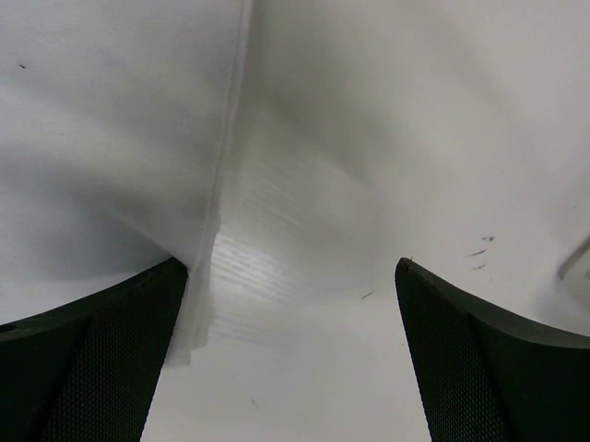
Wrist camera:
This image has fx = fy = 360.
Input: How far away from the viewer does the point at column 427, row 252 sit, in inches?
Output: about 8.3 in
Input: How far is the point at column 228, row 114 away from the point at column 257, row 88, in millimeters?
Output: about 14 mm
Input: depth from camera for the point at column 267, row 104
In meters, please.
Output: about 0.135 m
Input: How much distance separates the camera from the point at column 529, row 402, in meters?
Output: about 0.061 m
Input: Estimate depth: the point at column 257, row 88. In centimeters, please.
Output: about 13.1 cm
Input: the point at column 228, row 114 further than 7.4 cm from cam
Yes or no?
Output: yes
